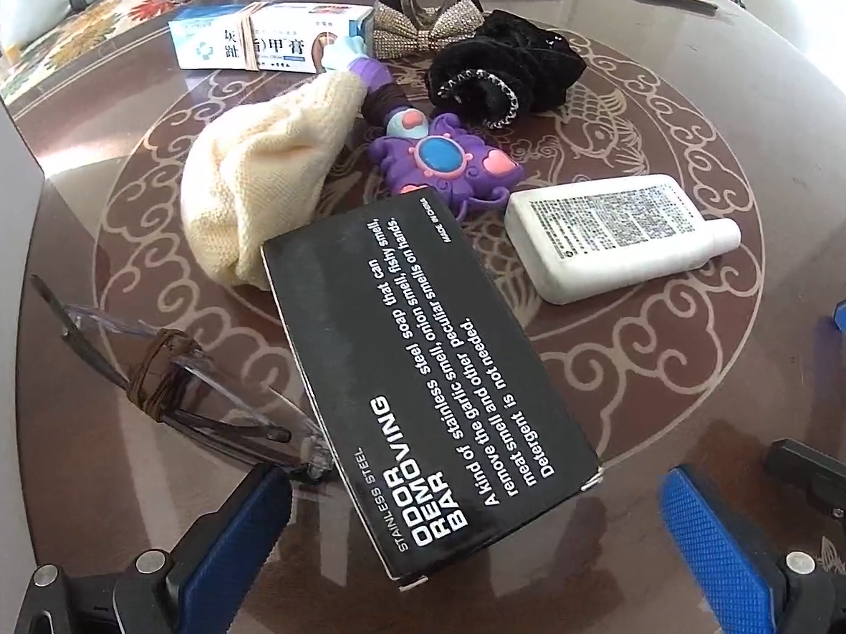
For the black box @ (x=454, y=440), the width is 5.7 centimeters.
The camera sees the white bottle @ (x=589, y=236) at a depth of 15.7 centimeters.
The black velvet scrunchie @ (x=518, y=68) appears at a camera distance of 16.5 centimeters.
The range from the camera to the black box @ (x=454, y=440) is 10.2 centimeters.
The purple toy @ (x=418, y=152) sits 16.1 centimeters from the camera.
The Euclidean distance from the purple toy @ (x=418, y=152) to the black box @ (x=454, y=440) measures 11.5 centimeters.
